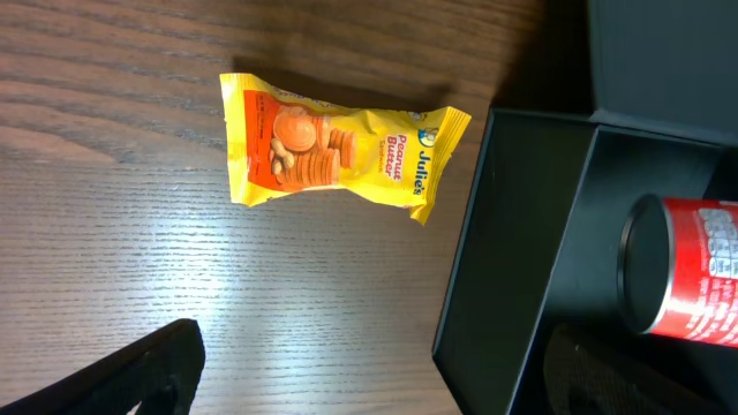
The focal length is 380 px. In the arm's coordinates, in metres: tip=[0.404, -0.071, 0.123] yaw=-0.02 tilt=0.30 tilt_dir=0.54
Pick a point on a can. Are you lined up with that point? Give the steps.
Can: pixel (677, 253)
Spot straight below the gripper: (311, 199)
Gap right in the picture: about 0.160 m
Gap up in the picture: about -0.010 m
Picture right, in the arm's axes = (cos(yaw), sin(yaw)) = (cos(-0.02), sin(-0.02)) = (1.000, -0.020)
Picture up, in the arm's axes = (-sin(yaw), cos(yaw)) = (0.020, 1.000)
Move = gap right * picture right + gap up * picture up = 0.160 * (1.000, -0.020) + (-0.010) * (0.020, 1.000) = (0.160, -0.013) m
New position = tip + move = (0.404, -0.071) + (0.160, -0.013) = (0.564, -0.084) m
Length of the move = sqrt(0.160^2 + (-0.013)^2) = 0.161 m
Lined up (within 0.02 m)? 0.161 >= 0.02, so no
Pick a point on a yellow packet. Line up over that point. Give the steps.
Yellow packet: pixel (308, 144)
Spot straight below the gripper: (311, 199)
Gap right in the picture: about -0.004 m
Gap up in the picture: about 0.036 m
Picture right, in the arm's axes = (cos(yaw), sin(yaw)) = (cos(-0.02), sin(-0.02)) = (1.000, -0.020)
Picture up, in the arm's axes = (-sin(yaw), cos(yaw)) = (0.020, 1.000)
Move = gap right * picture right + gap up * picture up = -0.004 * (1.000, -0.020) + 0.036 * (0.020, 1.000) = (-0.003, 0.036) m
New position = tip + move = (0.404, -0.071) + (-0.003, 0.036) = (0.401, -0.035) m
Length of the move = sqrt((-0.003)^2 + 0.036^2) = 0.036 m
Lined up before moving (within 0.02 m)? 0.036 >= 0.02, so no
